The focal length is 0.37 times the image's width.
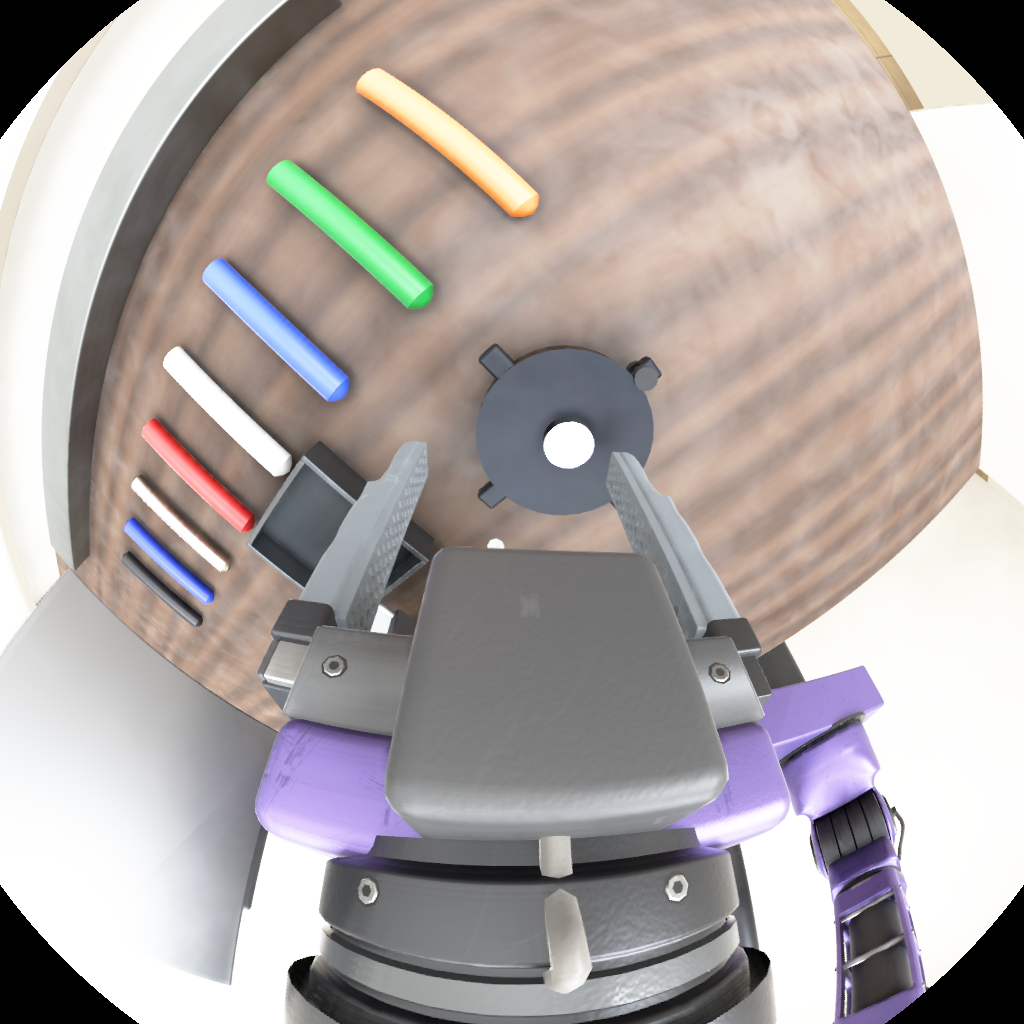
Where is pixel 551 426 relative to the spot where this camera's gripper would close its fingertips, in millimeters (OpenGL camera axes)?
(16, 18, -9)

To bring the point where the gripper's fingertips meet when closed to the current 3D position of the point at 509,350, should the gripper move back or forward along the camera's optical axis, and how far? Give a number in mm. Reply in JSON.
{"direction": "forward", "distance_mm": 25}

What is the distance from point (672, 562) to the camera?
0.101m

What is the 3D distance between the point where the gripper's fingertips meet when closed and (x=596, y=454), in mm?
46

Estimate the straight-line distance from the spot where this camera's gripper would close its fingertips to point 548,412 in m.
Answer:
0.031

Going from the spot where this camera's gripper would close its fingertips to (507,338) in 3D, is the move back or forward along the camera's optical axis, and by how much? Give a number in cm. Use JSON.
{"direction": "forward", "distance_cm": 2.1}

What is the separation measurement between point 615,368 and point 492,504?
0.096 m

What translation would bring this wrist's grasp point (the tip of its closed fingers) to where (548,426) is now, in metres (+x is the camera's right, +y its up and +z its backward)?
(0.015, 0.019, -0.013)

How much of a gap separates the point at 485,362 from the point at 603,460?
0.077 meters

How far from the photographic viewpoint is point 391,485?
12.6cm

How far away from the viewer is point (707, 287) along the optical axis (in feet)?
0.549

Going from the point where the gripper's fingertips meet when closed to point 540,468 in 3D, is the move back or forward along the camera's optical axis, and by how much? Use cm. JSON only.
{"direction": "forward", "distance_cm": 2.6}

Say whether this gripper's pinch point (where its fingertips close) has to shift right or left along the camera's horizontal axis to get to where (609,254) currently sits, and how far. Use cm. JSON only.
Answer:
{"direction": "right", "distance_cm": 4.7}

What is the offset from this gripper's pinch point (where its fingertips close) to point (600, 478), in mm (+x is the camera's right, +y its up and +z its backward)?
(43, -4, -29)

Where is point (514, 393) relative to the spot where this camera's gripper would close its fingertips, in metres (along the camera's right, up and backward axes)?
(-0.002, 0.033, -0.005)

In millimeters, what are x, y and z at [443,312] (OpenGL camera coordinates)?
(-36, 105, -180)

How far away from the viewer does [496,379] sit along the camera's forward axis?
0.171 m

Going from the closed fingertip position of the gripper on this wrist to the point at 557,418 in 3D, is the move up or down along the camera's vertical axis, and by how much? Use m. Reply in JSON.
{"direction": "up", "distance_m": 0.023}

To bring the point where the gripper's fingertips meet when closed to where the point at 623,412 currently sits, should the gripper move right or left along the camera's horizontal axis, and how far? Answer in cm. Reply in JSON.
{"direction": "right", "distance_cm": 5.1}
